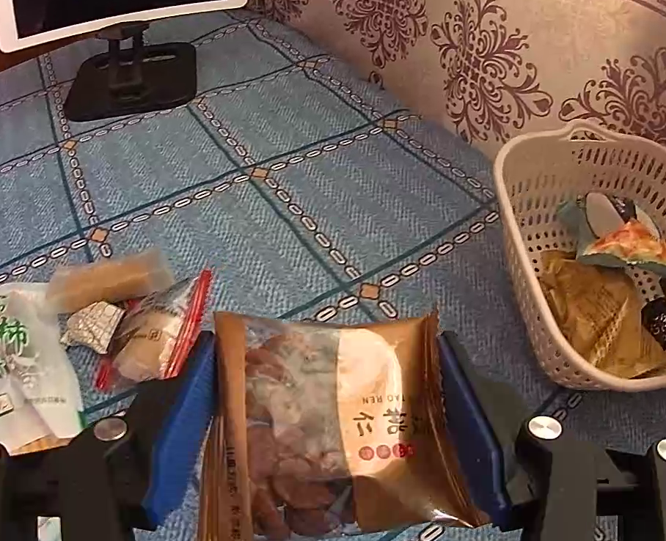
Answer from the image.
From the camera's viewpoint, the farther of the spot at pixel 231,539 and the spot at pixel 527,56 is the spot at pixel 527,56.
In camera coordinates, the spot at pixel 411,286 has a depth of 27.1 cm.
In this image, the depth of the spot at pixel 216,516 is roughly 9.0 cm.
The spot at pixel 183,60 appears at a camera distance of 42.7 cm.
